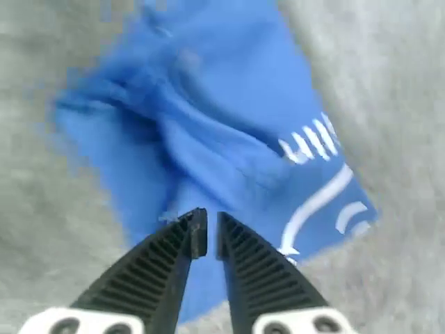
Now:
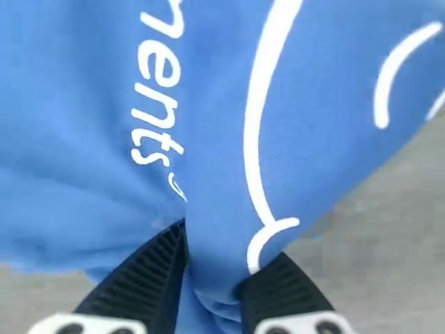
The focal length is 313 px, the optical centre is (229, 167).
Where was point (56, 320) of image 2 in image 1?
on the gripper
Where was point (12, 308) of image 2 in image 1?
out of view
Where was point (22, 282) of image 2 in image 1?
out of view
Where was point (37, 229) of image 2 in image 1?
out of view
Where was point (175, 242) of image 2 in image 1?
on the gripper
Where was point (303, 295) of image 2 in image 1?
on the gripper
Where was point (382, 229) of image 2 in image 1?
out of view
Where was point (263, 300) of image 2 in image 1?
on the gripper
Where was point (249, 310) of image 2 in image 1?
on the gripper
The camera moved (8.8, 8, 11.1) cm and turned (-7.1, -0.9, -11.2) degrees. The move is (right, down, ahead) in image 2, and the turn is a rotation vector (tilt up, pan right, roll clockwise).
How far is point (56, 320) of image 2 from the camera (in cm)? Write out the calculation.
In image 1: it moves with the camera, so can't triangulate
Depth ≈ 7.3 cm
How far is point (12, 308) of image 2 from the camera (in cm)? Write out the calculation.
In image 1: out of view, so can't triangulate
Depth ≈ 17.9 cm
